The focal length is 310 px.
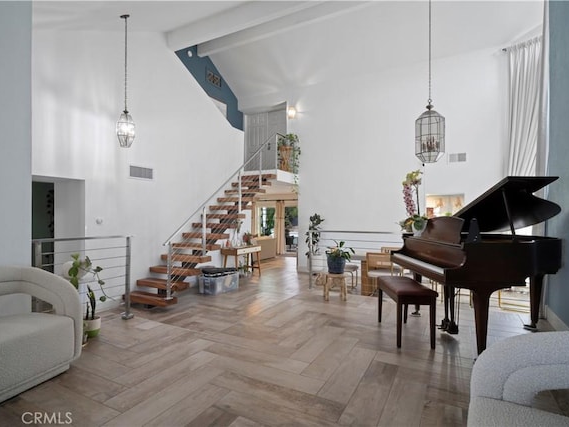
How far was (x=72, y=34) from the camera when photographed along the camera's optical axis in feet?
13.0

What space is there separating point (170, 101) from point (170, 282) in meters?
3.27

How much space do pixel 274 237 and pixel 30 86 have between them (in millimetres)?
8551

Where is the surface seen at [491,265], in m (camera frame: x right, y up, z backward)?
(1.53, -0.39, -2.34)

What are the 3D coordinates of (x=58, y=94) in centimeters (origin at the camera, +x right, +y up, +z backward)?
(-284, 150, -382)

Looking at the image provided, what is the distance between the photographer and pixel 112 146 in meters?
4.45

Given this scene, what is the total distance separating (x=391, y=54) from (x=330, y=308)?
5.61m

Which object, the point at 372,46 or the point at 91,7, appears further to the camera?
the point at 372,46

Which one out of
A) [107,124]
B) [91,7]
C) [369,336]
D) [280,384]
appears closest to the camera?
[280,384]

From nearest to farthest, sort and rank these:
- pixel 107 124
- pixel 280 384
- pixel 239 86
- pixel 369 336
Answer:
pixel 280 384, pixel 369 336, pixel 107 124, pixel 239 86

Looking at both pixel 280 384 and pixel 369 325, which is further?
pixel 369 325

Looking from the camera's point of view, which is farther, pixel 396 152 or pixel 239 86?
pixel 239 86

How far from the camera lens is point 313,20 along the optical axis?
5609 mm

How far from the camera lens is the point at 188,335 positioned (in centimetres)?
306

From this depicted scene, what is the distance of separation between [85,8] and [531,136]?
6979mm

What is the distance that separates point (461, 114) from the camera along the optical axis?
625 cm

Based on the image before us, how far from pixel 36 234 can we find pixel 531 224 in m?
6.80

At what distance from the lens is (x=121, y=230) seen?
4588 mm

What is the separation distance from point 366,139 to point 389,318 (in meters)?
4.63

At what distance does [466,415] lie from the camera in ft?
5.84

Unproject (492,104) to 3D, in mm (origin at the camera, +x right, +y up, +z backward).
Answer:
(3965, 2082, -6012)

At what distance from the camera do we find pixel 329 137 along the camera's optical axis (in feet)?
24.6

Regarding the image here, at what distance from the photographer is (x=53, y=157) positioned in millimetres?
3742
